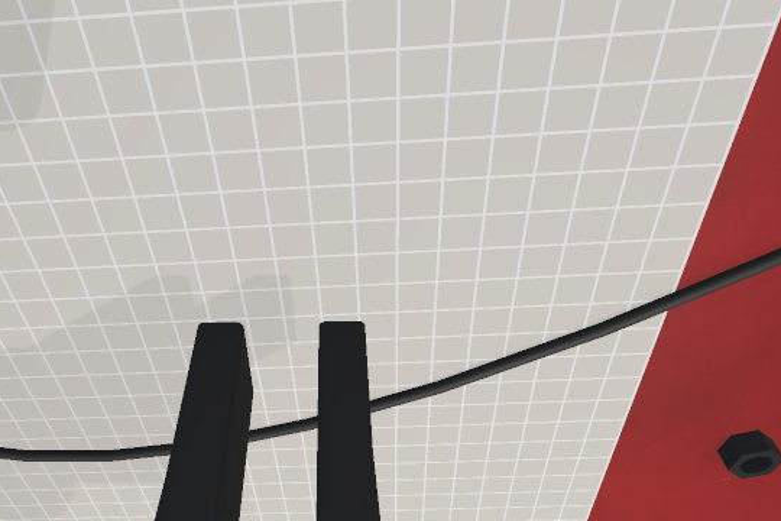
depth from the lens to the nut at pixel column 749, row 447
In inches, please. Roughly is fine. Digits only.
7

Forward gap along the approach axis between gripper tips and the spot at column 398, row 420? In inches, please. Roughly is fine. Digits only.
1

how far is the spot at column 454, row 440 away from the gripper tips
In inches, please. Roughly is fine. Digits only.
3

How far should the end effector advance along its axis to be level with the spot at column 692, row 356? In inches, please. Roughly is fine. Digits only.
1

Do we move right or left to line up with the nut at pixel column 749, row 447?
right

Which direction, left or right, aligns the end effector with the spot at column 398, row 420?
right

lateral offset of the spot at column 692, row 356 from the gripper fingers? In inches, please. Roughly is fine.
4 to the right

